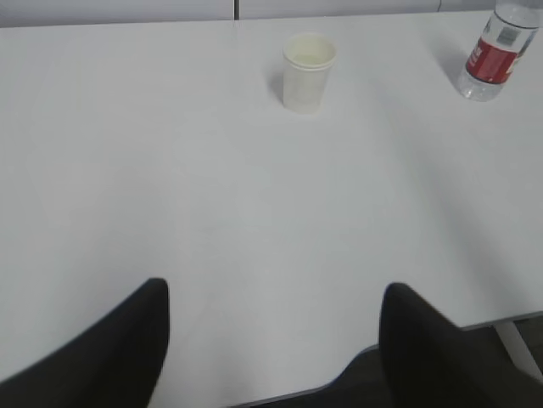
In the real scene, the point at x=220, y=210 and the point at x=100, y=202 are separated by 127 millimeters, point to point.
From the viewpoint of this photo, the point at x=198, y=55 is 636 millimeters away.
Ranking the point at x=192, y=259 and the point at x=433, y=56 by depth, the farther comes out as the point at x=433, y=56.
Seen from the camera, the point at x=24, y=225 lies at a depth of 425 millimeters.
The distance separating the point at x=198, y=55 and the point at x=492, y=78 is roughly 421 millimeters.
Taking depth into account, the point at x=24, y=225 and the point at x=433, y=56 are 620 millimeters apart.
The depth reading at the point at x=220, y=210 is 453 millimeters.
